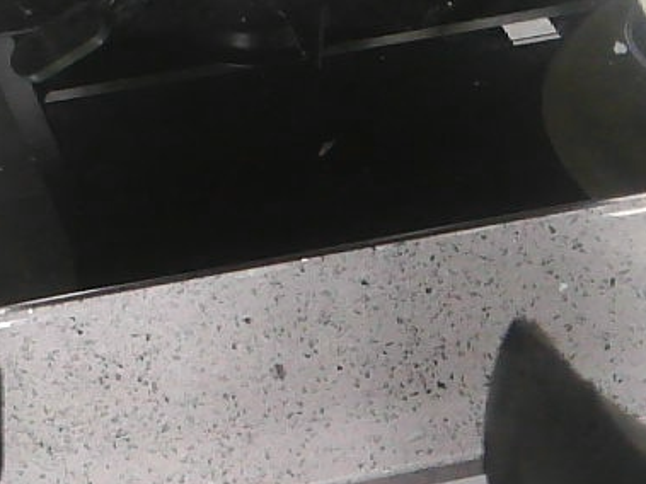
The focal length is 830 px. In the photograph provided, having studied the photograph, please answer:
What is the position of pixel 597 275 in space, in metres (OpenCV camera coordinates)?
(0.104, 0.012, 0.329)

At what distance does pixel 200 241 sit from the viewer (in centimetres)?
32.5

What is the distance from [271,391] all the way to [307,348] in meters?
0.021

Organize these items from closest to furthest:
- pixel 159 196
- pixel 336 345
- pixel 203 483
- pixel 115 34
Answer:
pixel 203 483
pixel 336 345
pixel 159 196
pixel 115 34

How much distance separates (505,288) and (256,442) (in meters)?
0.111

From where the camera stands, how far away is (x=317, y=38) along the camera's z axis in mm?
374

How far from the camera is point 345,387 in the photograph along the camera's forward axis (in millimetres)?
304

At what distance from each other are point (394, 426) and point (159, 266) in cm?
10.6

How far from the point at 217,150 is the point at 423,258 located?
9.5 cm

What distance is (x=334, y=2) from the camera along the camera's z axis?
0.384 m

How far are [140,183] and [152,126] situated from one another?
0.092 feet

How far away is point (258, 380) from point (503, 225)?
116mm

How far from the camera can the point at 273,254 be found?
32.4 centimetres

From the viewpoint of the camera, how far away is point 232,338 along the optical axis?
0.310m

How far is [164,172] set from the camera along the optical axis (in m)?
0.339

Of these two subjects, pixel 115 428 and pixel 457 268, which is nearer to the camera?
pixel 115 428

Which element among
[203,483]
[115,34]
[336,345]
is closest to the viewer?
[203,483]

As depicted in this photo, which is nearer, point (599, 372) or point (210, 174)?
point (599, 372)

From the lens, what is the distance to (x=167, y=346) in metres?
0.308

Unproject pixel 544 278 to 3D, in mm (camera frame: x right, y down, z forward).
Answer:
(84, 14, 328)

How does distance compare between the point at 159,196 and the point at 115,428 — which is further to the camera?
the point at 159,196

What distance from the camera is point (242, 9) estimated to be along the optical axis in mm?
381

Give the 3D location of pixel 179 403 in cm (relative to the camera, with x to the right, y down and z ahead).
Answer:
(-5.1, 5.8, 29.9)
